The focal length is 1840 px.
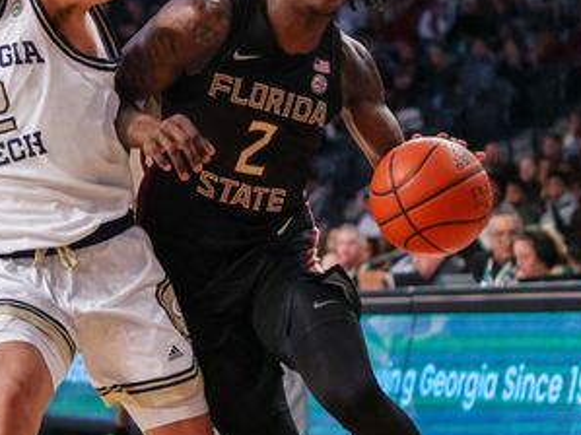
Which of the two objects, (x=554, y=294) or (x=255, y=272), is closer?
(x=255, y=272)

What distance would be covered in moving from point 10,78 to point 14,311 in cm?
59

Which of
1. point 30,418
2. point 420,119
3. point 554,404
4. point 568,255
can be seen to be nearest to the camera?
point 30,418

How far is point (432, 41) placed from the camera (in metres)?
20.2

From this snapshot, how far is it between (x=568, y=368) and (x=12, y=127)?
532 centimetres

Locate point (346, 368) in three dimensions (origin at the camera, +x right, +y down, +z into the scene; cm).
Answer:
(14, 39, 473)

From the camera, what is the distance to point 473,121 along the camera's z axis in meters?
18.1

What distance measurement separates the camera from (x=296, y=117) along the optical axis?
16.4ft

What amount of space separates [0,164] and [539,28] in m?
15.4

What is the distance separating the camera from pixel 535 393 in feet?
31.6

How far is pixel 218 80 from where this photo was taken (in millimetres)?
4950

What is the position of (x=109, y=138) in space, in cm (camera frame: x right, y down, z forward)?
(-47, -20, 476)

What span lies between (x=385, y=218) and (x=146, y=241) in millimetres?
648

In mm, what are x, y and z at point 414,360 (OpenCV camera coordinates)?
(702, 808, 10457)

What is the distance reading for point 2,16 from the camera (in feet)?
15.5

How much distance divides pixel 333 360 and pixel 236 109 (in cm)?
74

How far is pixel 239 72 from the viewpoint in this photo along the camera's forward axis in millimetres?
4949

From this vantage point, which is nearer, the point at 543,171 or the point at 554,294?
the point at 554,294

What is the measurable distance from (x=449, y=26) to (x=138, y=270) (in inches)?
627

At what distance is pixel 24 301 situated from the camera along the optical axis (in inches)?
182

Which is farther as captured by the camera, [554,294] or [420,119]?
[420,119]

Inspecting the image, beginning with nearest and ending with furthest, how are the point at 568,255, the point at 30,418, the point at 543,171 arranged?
the point at 30,418
the point at 568,255
the point at 543,171

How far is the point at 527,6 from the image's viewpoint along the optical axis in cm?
2000
